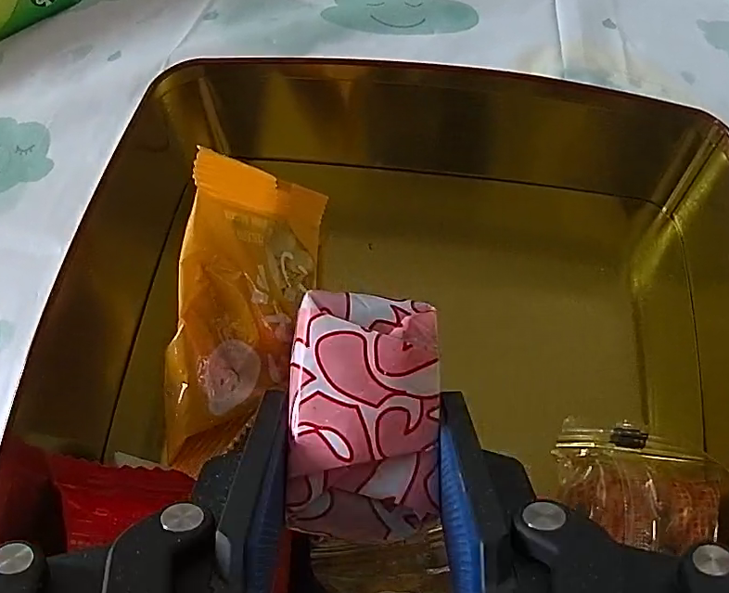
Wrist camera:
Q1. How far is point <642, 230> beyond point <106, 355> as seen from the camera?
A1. about 3.4cm

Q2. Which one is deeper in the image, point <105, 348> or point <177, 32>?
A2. point <177, 32>

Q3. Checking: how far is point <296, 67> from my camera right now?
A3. about 15.4cm

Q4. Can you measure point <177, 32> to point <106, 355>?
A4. about 16.7cm

